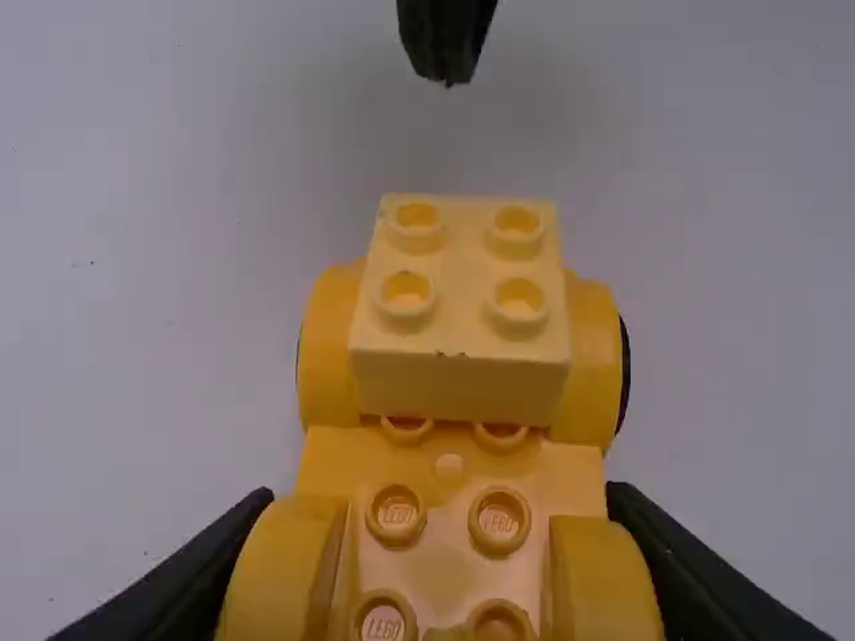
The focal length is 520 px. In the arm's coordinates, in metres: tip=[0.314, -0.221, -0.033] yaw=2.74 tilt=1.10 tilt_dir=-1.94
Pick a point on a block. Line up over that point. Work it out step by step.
Block: at (460, 386)
Going straight down, the gripper lands at: (441, 514)
Gap right in the picture ≈ 0.005 m
Gap up in the picture ≈ 0.010 m
Picture right, in the arm's axes = (cos(yaw), sin(yaw)) = (cos(2.74), sin(2.74)) = (-0.920, 0.391)
Picture up, in the arm's axes = (-sin(yaw), cos(yaw)) = (-0.391, -0.920)
Move = gap right · picture right + gap up · picture up = 0.005 · (-0.920, 0.391) + 0.010 · (-0.391, -0.920) = (-0.009, -0.007) m
Target = tip + move = (0.314, -0.221) + (-0.009, -0.007) = (0.305, -0.228) m
Distance to move = √((-0.009)² + (-0.007)²) = 0.011 m
Lined up before moving (within 0.02 m)? 0.011 < 0.02, so yes
